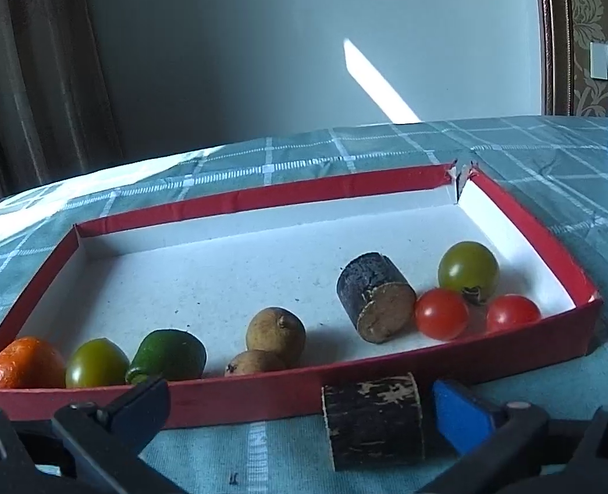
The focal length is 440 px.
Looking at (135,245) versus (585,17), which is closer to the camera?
(135,245)

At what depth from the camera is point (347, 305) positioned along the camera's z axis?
0.703 ft

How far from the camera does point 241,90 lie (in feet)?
3.701

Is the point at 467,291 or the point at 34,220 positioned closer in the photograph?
the point at 467,291

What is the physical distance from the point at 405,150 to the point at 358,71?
0.647m

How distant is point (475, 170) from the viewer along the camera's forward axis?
0.317 metres

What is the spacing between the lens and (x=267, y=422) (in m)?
0.176

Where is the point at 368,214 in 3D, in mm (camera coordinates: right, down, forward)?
(49, -25, 333)

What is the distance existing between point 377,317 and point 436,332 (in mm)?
29

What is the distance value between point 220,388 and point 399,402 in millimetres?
67

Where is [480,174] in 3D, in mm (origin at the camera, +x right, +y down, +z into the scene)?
(135, -57, 310)

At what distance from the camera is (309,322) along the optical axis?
0.233 metres

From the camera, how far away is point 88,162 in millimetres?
1160

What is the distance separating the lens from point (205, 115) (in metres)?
1.179

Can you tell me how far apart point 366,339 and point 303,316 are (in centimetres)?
4.4

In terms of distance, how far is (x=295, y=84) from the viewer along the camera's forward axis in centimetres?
109.4

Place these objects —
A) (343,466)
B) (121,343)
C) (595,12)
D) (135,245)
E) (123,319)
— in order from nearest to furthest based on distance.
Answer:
(343,466)
(121,343)
(123,319)
(135,245)
(595,12)

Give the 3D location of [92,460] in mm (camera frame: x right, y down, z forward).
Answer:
(-40, 40, 67)

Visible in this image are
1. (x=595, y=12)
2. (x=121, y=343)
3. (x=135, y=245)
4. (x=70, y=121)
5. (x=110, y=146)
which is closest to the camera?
(x=121, y=343)

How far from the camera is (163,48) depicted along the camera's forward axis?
43.33 inches

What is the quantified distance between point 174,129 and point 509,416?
1.265 m

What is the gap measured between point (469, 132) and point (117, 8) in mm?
1076

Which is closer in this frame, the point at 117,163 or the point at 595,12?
the point at 595,12
